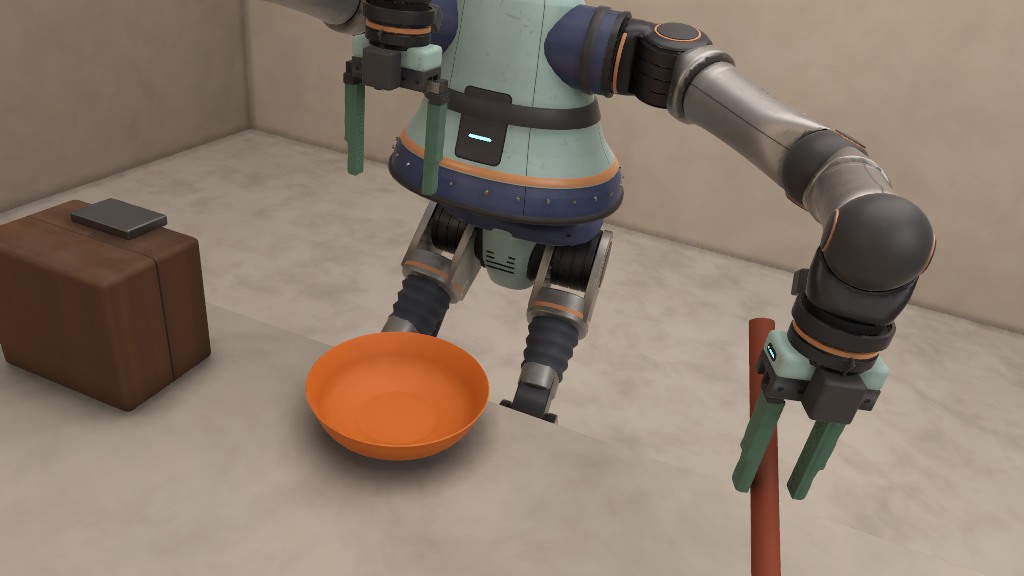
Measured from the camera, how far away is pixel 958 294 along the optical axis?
2610 millimetres

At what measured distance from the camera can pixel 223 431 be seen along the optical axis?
78.8 centimetres

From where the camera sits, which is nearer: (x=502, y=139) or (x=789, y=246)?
(x=502, y=139)

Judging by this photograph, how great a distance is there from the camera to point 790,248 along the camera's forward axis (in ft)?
9.061

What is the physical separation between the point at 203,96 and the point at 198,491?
2860mm

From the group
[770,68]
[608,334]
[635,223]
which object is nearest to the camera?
[608,334]

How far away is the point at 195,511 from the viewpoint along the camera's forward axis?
27.04 inches

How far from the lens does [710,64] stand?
840 millimetres

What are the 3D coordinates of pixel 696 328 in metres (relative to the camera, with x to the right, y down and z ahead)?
(0.638, 0.140, 2.309)

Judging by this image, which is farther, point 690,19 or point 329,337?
point 690,19

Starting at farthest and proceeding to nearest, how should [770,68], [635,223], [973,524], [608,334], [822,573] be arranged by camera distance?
[635,223] > [770,68] > [608,334] > [973,524] > [822,573]

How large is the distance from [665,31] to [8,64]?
238.3cm

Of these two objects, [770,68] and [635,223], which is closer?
[770,68]

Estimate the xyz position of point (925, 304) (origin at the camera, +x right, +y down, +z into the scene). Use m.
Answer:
(1.654, 0.066, 2.670)

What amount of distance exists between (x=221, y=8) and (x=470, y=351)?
2.166 meters

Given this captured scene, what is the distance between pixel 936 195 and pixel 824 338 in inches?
96.93

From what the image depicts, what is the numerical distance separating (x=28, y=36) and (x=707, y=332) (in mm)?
2542

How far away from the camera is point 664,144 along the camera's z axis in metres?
2.760

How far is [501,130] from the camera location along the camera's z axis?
955 millimetres

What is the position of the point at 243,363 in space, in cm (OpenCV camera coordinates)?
(-36.2, 10.2, 90.0)

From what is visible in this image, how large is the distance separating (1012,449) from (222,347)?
85.07 inches

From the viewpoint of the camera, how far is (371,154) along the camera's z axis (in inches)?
129.14

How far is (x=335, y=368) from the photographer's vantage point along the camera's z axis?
33.72 inches
